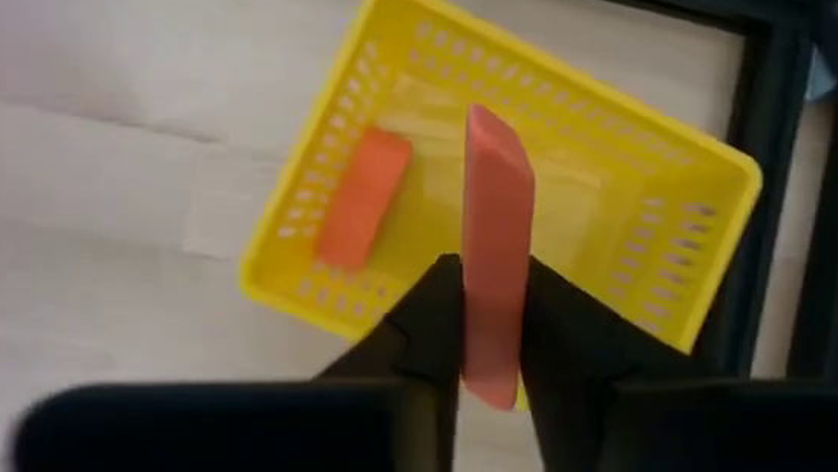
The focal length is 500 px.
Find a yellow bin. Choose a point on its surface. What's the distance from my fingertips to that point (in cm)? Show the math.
Where the fingertips would meet: pixel (493, 280), depth ≈ 10.9 cm
Yellow bin: pixel (647, 189), depth ≈ 21.9 cm
Forward = object depth - fingertip depth = 21.9 - 10.9 = 11.0 cm
Right of the fingertips ≈ 7.8 cm
Down from the fingertips ≈ -2.1 cm
Straight-line distance = √(forward² + right² + down²) = √(11.0² + 7.8² + (-2.1)²) = 13.6 cm
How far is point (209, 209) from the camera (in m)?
0.210
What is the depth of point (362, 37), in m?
0.163
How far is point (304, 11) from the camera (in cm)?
21.2
